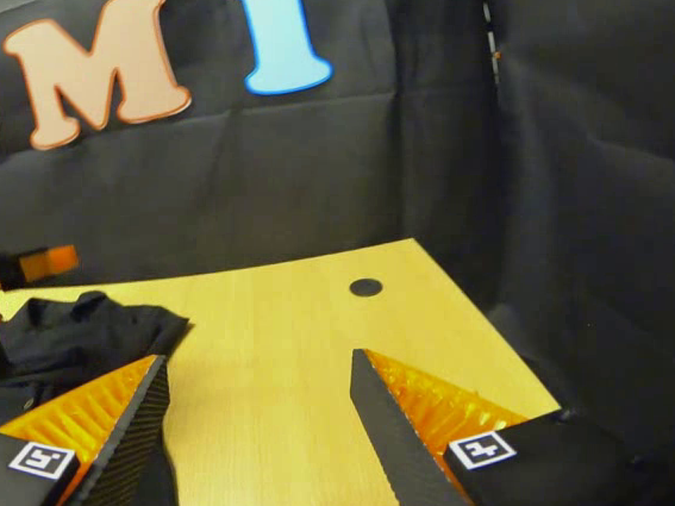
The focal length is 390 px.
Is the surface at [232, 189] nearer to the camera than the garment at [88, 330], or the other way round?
the garment at [88, 330]
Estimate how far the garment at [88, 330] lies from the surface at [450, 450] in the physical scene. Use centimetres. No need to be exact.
60 centimeters
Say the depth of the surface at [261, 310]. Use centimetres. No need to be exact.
56 centimeters
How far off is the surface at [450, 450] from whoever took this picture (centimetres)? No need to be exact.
8 centimeters
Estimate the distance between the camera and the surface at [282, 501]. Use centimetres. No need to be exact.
28 centimeters
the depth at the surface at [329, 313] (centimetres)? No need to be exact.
54 centimeters
